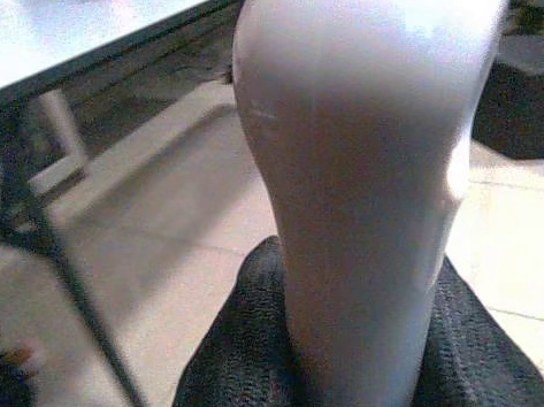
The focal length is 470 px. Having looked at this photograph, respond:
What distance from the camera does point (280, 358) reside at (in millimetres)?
59

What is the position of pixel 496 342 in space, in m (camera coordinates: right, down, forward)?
(0.030, 0.018, 0.060)

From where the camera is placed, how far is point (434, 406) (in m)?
0.06

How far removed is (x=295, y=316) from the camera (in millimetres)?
59

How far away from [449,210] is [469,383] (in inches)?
0.84

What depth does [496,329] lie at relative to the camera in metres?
0.06

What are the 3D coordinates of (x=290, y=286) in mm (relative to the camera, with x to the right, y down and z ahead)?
(2, 10, 58)

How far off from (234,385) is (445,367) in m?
0.03

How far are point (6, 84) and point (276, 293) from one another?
1.708ft

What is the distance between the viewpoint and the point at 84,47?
22.54 inches

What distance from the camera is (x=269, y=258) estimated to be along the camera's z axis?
0.07 metres

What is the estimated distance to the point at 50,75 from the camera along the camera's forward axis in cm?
53.0

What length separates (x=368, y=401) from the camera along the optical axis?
5.9 cm

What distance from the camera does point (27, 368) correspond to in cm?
92.9

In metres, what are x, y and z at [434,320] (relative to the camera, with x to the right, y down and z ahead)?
(0.022, 0.016, 0.062)

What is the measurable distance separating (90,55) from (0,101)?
121 mm

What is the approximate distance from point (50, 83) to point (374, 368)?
1.842ft
